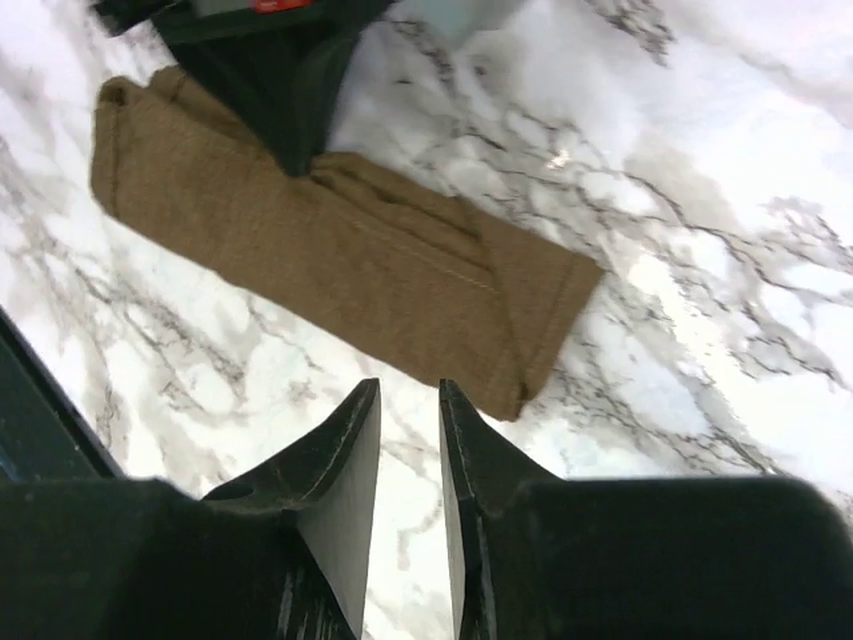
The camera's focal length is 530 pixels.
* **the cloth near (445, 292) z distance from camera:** 9.4 in
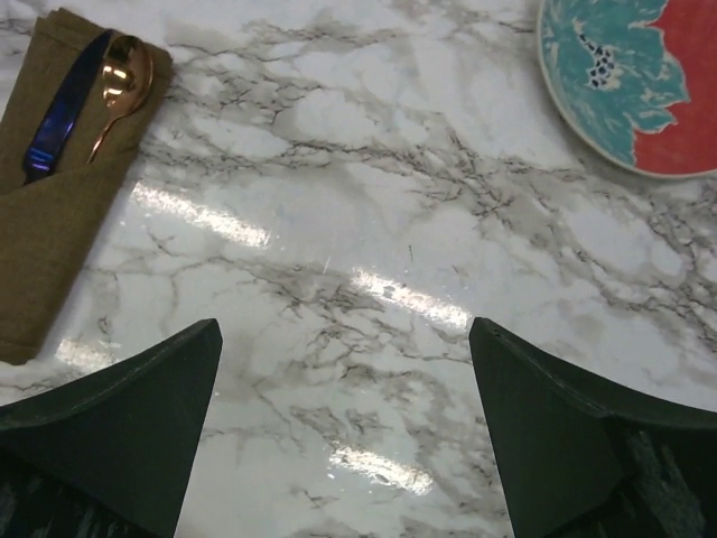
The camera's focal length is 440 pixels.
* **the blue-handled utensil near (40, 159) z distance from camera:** 11.8 in
